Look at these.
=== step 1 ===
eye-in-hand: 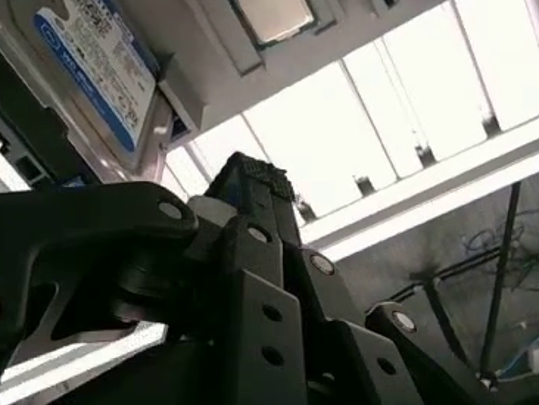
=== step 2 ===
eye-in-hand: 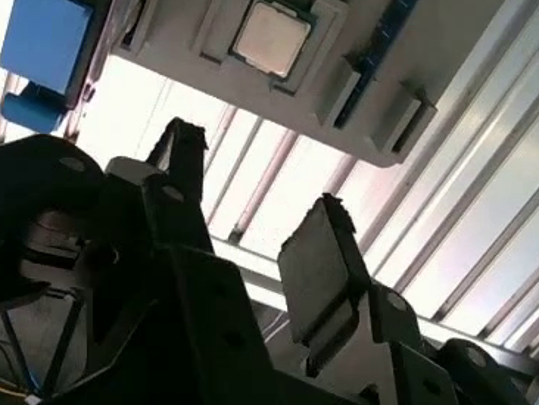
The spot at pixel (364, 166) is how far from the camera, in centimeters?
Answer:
36 cm
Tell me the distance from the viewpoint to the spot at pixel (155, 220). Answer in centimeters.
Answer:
10 cm
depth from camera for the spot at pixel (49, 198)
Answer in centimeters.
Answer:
9 cm
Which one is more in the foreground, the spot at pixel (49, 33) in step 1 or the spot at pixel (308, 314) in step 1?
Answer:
The spot at pixel (308, 314) in step 1
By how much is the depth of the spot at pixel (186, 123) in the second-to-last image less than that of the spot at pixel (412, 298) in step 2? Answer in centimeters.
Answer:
12 cm
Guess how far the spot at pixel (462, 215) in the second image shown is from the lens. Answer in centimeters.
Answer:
39 cm
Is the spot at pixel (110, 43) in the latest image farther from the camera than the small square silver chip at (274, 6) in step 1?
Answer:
No
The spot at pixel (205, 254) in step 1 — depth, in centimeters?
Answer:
11 cm
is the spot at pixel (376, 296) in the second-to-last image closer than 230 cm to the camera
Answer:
Yes
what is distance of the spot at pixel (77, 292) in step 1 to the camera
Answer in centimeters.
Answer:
10 cm
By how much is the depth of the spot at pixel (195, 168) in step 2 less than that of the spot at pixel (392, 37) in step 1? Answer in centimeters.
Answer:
20 cm
